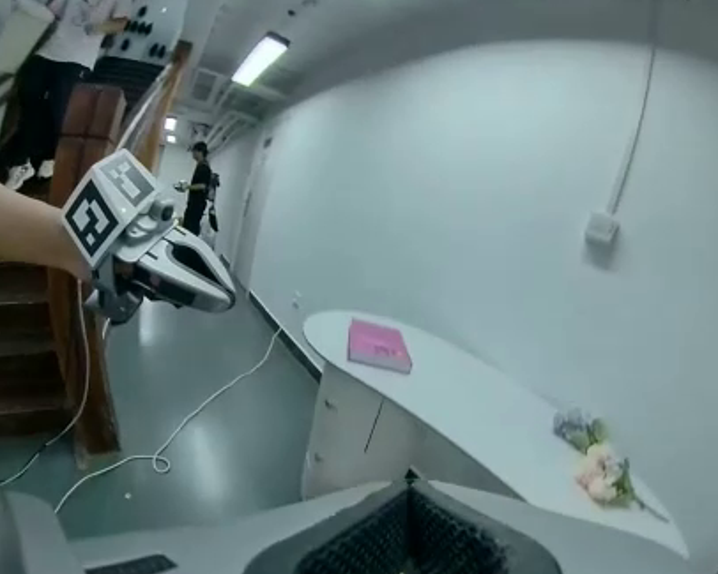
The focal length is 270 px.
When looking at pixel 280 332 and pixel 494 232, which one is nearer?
pixel 494 232

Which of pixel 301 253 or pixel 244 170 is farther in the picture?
pixel 244 170

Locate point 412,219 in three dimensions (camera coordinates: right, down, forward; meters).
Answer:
(0.239, -0.314, 1.224)

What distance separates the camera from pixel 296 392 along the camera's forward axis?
1540mm

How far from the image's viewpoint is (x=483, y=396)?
0.602 m

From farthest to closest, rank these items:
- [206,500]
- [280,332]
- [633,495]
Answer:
[280,332]
[206,500]
[633,495]

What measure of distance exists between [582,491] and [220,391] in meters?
1.654

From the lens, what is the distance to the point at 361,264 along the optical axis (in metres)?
1.472

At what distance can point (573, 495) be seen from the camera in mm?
282

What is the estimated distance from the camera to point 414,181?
4.096 ft

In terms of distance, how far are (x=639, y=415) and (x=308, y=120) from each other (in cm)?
292.2

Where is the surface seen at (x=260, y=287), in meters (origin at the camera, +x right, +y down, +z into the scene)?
(-0.968, -0.018, 2.682)

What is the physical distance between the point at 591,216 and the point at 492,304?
44.3 centimetres

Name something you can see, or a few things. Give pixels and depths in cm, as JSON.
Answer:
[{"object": "table", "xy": [476, 392], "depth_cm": 61.0}]

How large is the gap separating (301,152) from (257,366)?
1.773 meters

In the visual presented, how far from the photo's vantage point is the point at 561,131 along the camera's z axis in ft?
2.439

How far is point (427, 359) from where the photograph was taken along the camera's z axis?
2.444 ft

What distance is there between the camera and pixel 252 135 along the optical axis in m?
3.839
